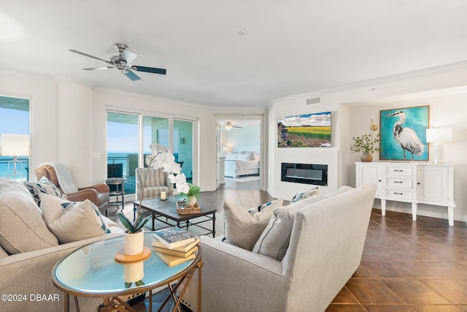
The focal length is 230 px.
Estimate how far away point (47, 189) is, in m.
2.137
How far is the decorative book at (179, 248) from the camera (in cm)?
130.8
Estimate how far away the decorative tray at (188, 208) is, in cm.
297.1
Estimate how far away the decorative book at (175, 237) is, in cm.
135.2
